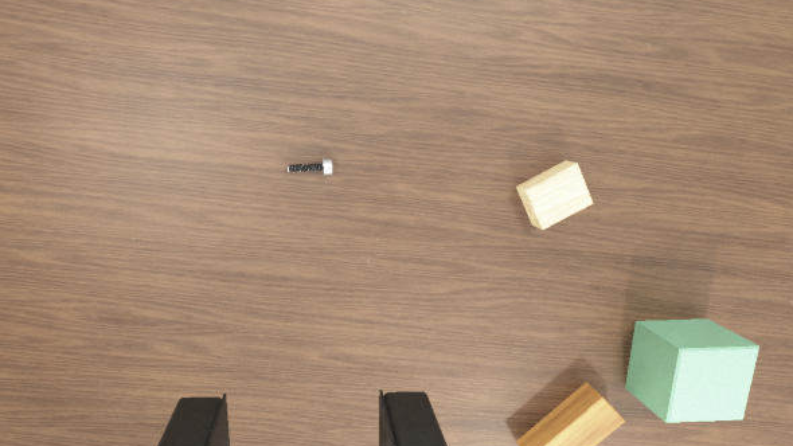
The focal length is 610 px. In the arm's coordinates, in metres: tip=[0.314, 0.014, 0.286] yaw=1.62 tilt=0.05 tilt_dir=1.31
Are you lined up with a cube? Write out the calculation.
Cube: at (691, 370)
Where the gripper would land: (290, 214)
Offset right in the image ≈ 0.257 m
Offset up in the image ≈ -0.101 m
Image right, in the arm's axes = (cos(yaw), sin(yaw)) = (cos(1.62), sin(1.62)) = (-0.049, 0.999)
Image up, in the arm's axes = (-sin(yaw), cos(yaw)) = (-0.999, -0.049)
Move = offset right × image right + offset up × image up = 0.257 × (-0.049, 0.999) + (-0.101) × (-0.999, -0.049) = (0.088, 0.262) m
New position = tip + move = (0.314, 0.014) + (0.088, 0.262) = (0.402, 0.276) m
Distance to move = √(0.088² + 0.262²) = 0.276 m
Lined up (within 0.02 m)? 0.276 ≥ 0.02, so no
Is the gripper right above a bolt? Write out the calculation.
Bolt: at (313, 167)
Where the gripper would land: (290, 214)
Offset right in the image ≈ 0.016 m
Offset up in the image ≈ 0.031 m
Image right, in the arm's axes = (cos(yaw), sin(yaw)) = (cos(1.62), sin(1.62)) = (-0.049, 0.999)
Image up, in the arm's axes = (-sin(yaw), cos(yaw)) = (-0.999, -0.049)
Move = offset right × image right + offset up × image up = 0.016 × (-0.049, 0.999) + 0.031 × (-0.999, -0.049) = (-0.032, 0.014) m
New position = tip + move = (0.314, 0.014) + (-0.032, 0.014) = (0.282, 0.028) m
Distance to move = √((-0.032)² + 0.014²) = 0.035 m
Lined up (within 0.02 m)? 0.035 ≥ 0.02, so no
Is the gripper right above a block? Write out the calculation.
Block: at (554, 195)
Where the gripper would land: (290, 214)
Offset right in the image ≈ 0.170 m
Offset up in the image ≈ 0.011 m
Image right, in the arm's axes = (cos(yaw), sin(yaw)) = (cos(1.62), sin(1.62)) = (-0.049, 0.999)
Image up, in the arm's axes = (-sin(yaw), cos(yaw)) = (-0.999, -0.049)
Move = offset right × image right + offset up × image up = 0.170 × (-0.049, 0.999) + 0.011 × (-0.999, -0.049) = (-0.019, 0.169) m
New position = tip + move = (0.314, 0.014) + (-0.019, 0.169) = (0.295, 0.183) m
Distance to move = √((-0.019)² + 0.169²) = 0.170 m
Lined up (within 0.02 m)? 0.170 ≥ 0.02, so no
